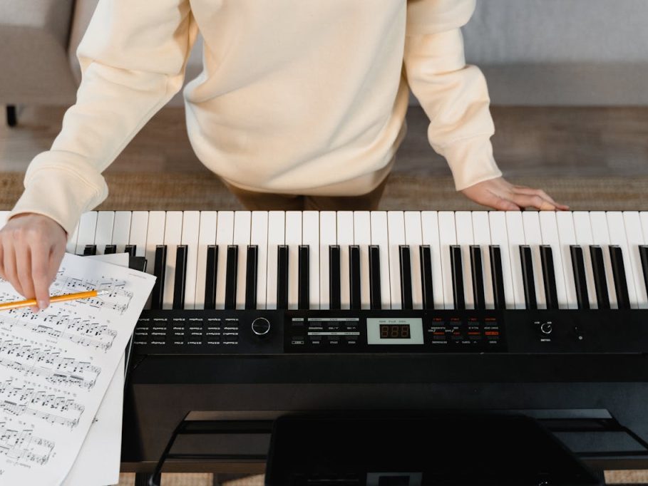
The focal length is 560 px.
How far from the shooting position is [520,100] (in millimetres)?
1841

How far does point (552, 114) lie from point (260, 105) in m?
1.44

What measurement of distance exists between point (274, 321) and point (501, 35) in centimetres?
125

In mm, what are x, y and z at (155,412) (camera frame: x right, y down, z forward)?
(-266, 267, 879)

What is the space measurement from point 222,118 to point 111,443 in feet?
1.95

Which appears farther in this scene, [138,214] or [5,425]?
[138,214]

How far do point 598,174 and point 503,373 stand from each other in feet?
4.41

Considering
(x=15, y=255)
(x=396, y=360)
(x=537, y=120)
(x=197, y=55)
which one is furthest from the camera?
(x=537, y=120)

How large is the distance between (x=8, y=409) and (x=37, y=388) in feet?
0.15

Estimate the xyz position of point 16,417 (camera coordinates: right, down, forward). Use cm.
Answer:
(-45, 26, 82)

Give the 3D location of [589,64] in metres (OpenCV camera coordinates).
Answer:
(0.80, -0.54, 1.70)

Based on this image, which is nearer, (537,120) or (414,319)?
(414,319)

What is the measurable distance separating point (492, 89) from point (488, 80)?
0.13 feet

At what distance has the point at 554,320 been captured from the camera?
943mm

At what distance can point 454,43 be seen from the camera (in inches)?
40.7

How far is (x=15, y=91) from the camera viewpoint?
181cm

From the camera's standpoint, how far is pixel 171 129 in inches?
78.8

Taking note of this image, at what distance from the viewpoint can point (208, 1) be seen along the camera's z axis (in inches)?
31.5

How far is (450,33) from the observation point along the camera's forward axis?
1.03 meters

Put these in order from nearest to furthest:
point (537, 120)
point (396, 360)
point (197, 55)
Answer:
1. point (396, 360)
2. point (197, 55)
3. point (537, 120)

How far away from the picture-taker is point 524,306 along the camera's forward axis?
3.26ft

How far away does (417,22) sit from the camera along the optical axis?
1.00 metres

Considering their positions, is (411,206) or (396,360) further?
(411,206)
